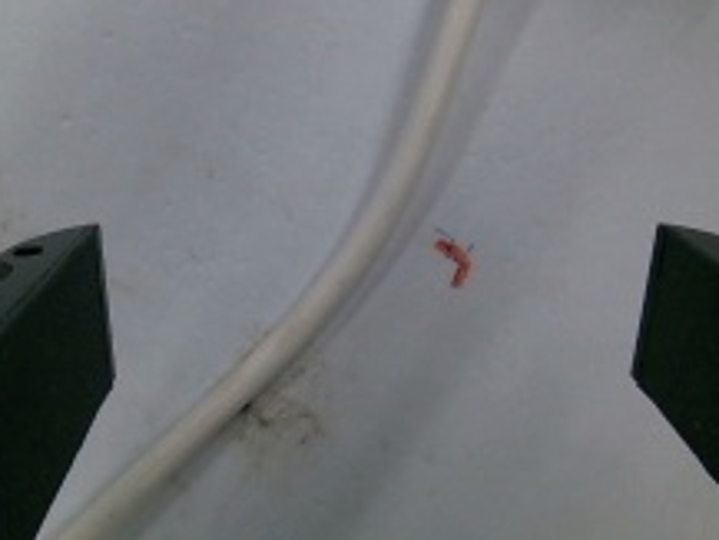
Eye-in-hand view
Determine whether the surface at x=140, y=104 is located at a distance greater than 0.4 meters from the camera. no
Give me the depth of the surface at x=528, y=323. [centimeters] about 16.4 centimeters
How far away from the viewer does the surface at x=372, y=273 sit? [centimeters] about 16.2 centimeters
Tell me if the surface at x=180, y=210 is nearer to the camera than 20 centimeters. yes
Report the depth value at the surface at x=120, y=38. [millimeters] about 156 millimeters
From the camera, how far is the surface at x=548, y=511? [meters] about 0.167 meters
